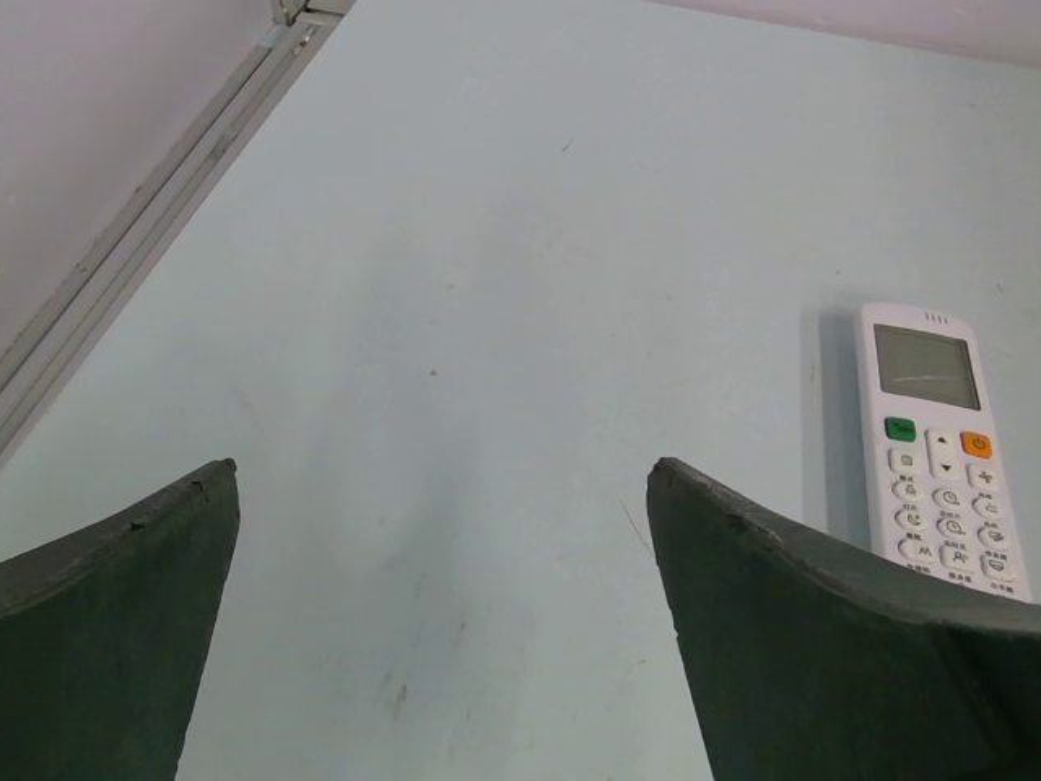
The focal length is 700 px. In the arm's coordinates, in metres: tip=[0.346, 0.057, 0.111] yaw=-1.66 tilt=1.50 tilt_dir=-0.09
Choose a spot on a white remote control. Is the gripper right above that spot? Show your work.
White remote control: pixel (931, 448)
Spot straight below the gripper: (444, 635)
Error right in the image: about 0.176 m
Error up in the image: about 0.060 m
Image right, in the arm's axes = (cos(yaw), sin(yaw)) = (cos(-1.66), sin(-1.66)) = (-0.089, -0.996)
Image up, in the arm's axes = (-sin(yaw), cos(yaw)) = (0.996, -0.089)
Move = error right * image right + error up * image up = 0.176 * (-0.089, -0.996) + 0.060 * (0.996, -0.089) = (0.044, -0.181) m
Target = tip + move = (0.346, 0.057) + (0.044, -0.181) = (0.390, -0.124) m
Distance to move = sqrt(0.044^2 + (-0.181)^2) = 0.186 m
Lined up (within 0.02 m)? 0.186 >= 0.02, so no
